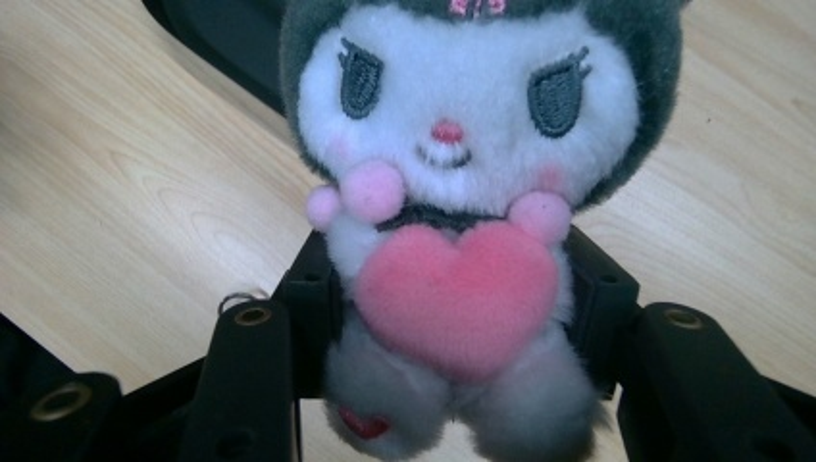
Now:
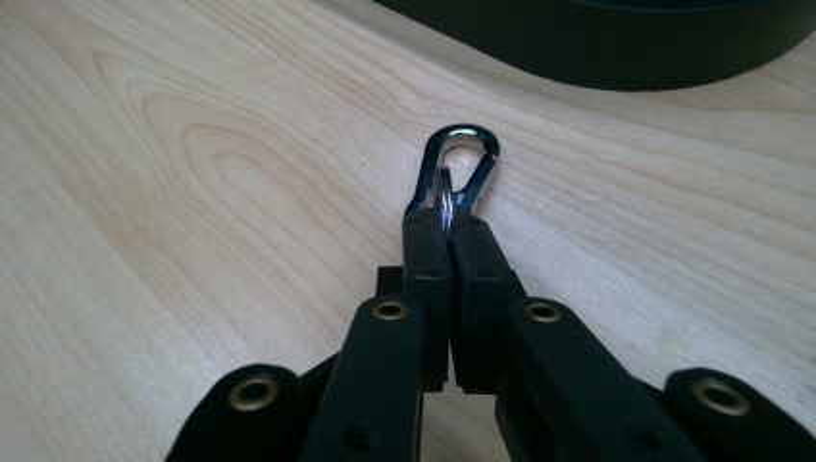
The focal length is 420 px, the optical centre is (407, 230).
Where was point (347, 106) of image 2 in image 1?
[279, 202]
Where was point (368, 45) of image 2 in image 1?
[285, 156]
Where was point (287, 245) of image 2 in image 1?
[263, 283]
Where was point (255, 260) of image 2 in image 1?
[249, 291]
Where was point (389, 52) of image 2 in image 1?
[298, 163]
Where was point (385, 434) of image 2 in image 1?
on the gripper
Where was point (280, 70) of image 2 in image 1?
[236, 173]
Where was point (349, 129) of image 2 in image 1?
[283, 217]
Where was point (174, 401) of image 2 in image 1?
hidden
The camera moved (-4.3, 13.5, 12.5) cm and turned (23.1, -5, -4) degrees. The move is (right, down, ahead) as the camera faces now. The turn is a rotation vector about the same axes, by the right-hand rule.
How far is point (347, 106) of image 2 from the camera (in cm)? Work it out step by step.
In image 1: (279, 202)
Lens distortion: small
Corrected for the turn = (279, 202) rotated by (-23.1, 5, 4) degrees = (309, 367)
Shift in y = 367 - 106 = 261 px
Pixels from centre = 367 - 230 = 137 px
Depth = (focal length * move down - pixels from centre * move ahead) / shift = (420 * 13.5 - 137 * 12.5) / 261 = (5670 - 1712.5) / 261 = 3957.5 / 261 = 15.2 cm
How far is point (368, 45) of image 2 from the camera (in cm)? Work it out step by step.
In image 1: (285, 156)
Lens distortion: small
Corrected for the turn = (285, 156) rotated by (-23.1, 5, 4) degrees = (323, 320)
Shift in y = 320 - 45 = 275 px
Pixels from centre = 320 - 230 = 90 px
Depth = (focal length * move down - pixels from centre * move ahead) / shift = (420 * 13.5 - 90 * 12.5) / 275 = (5670 - 1125) / 275 = 4545 / 275 = 16.5 cm
